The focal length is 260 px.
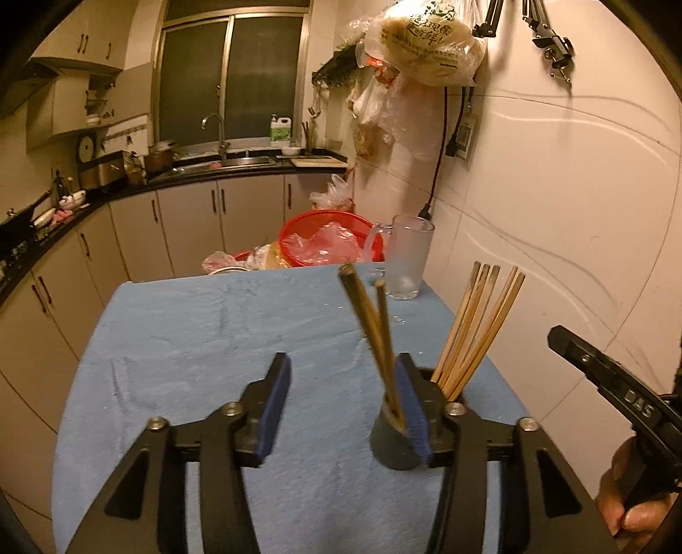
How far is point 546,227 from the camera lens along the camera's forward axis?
338 millimetres

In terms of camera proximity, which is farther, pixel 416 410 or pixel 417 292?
pixel 417 292

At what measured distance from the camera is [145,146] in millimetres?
1242

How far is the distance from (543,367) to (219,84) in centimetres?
222.8

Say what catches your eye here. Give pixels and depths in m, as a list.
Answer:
- chopsticks (377,341): 0.176 m
- blue counter (205,333): 0.377 m
- cup (390,443): 0.215 m

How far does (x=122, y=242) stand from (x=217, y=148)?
948 mm

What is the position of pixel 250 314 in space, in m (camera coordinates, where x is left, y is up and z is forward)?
(0.152, -0.038, 0.425)

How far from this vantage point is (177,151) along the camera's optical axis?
1.457m

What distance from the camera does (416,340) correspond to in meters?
0.412

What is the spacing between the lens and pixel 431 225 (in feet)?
1.466

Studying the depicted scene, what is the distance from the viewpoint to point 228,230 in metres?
1.356

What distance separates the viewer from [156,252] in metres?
1.279

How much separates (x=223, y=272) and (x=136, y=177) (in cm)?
101.5

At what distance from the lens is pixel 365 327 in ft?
0.563

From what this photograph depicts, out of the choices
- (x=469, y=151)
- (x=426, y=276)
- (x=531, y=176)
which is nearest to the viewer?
(x=531, y=176)

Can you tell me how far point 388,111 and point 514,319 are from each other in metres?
0.558

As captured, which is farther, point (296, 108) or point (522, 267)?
point (296, 108)

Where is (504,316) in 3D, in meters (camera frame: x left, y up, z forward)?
(-0.149, -0.022, 0.203)
